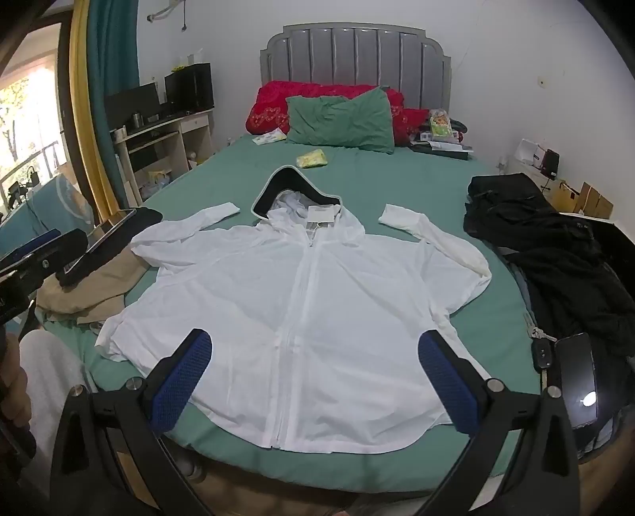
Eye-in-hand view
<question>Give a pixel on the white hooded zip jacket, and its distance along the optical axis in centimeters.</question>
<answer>(301, 293), 39.3 centimeters</answer>
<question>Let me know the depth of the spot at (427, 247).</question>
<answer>46.8 centimeters.</answer>
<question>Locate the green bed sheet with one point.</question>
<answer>(417, 186)</answer>
